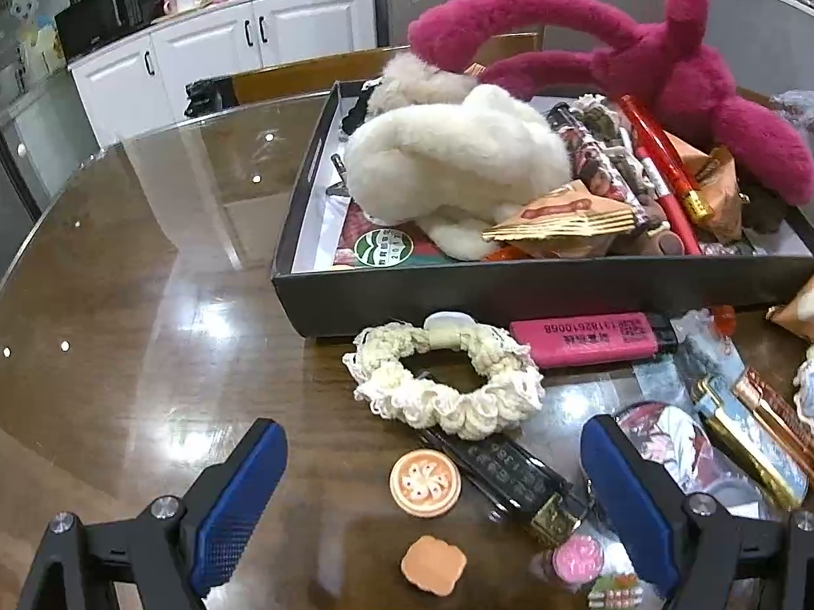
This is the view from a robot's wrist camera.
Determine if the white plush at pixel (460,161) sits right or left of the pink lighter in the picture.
Left
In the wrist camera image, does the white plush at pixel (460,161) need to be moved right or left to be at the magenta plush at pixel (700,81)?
Right
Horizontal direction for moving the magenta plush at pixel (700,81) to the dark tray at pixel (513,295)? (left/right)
Left
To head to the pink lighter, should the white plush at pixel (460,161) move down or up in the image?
Down
